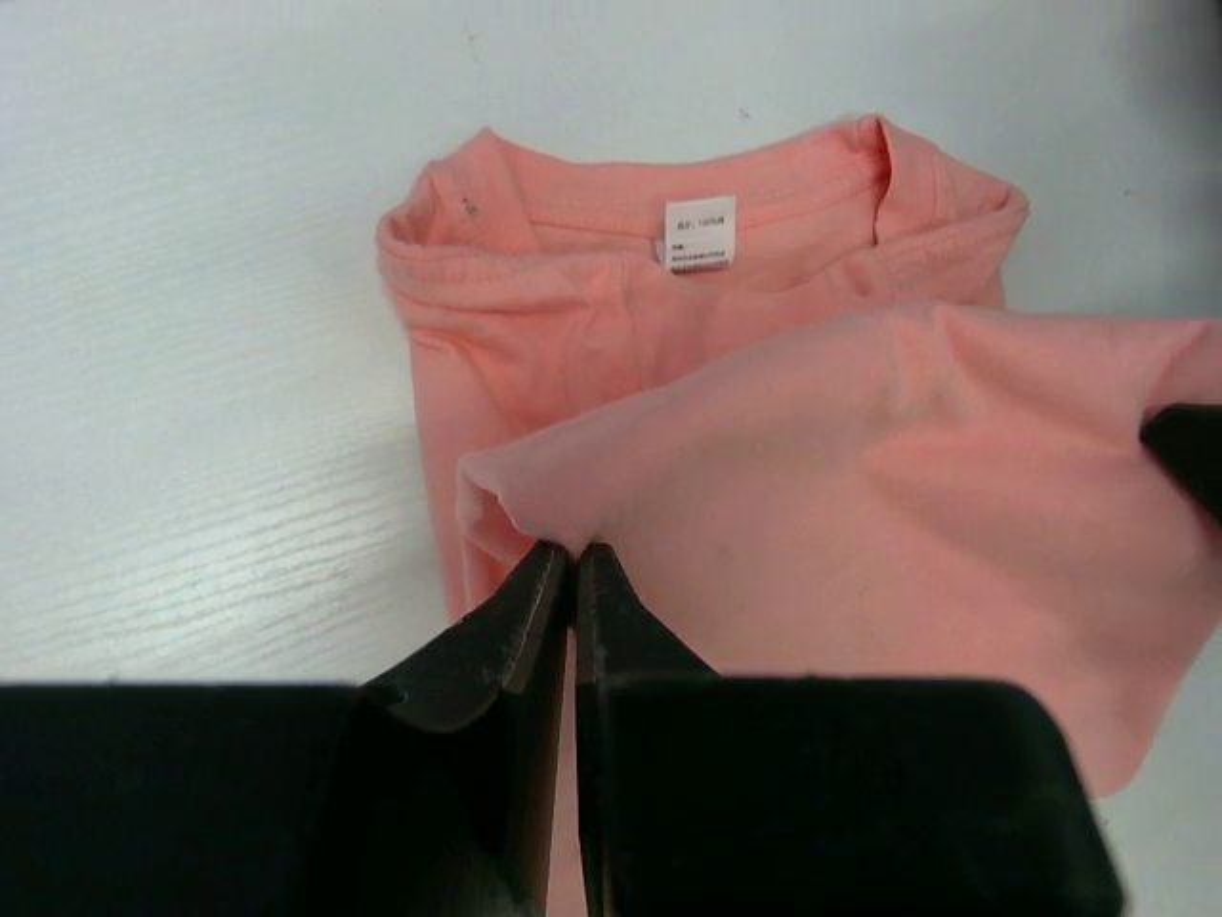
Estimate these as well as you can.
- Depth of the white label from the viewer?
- 9.9 inches
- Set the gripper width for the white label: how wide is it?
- 1.0 inches
